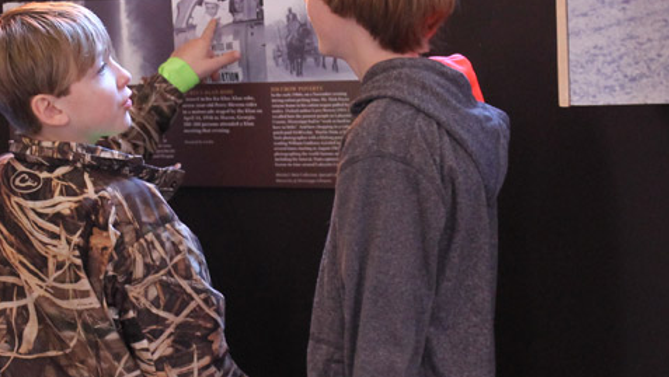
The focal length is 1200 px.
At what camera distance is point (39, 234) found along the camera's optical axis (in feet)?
6.50

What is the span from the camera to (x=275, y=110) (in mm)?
2705

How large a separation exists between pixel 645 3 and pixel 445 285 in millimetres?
684

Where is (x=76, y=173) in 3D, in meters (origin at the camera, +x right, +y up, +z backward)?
(-0.44, 0.03, -2.00)

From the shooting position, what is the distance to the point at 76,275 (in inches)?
77.5

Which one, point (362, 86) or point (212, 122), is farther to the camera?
point (212, 122)

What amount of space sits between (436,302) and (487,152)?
251mm

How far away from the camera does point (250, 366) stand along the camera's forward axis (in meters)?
2.84

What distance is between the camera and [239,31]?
2697mm

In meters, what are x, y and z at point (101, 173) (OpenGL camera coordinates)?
(-0.40, 0.03, -2.02)

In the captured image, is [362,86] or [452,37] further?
[452,37]

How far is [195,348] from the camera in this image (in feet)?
6.67

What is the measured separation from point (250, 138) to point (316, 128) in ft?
0.53

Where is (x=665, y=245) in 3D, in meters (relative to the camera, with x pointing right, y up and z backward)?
(0.69, -0.12, -2.56)

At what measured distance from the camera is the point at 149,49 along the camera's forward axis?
2.77 m

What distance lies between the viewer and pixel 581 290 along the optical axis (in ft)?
8.59

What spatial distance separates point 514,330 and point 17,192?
117 cm

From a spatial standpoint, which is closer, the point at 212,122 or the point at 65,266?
the point at 65,266

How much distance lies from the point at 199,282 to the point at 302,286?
747 mm

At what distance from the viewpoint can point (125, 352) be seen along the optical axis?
201cm

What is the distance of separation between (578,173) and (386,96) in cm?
86
